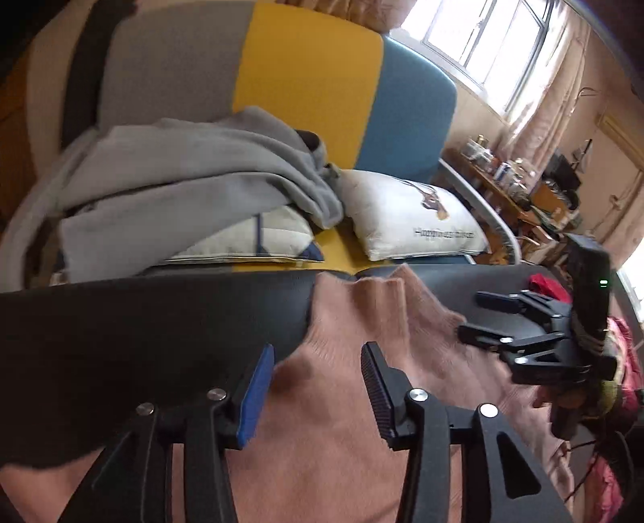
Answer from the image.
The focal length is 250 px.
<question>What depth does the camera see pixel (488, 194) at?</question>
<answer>The camera is 98.3 centimetres from pixel (488, 194).</answer>
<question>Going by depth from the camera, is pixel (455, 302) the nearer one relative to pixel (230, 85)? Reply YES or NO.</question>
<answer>YES.</answer>
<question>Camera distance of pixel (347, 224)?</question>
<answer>About 62.0 centimetres from the camera.</answer>
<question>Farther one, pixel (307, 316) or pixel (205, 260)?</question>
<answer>The more distant is pixel (205, 260).</answer>
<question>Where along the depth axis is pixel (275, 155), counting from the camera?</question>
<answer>43.1 centimetres or so.</answer>
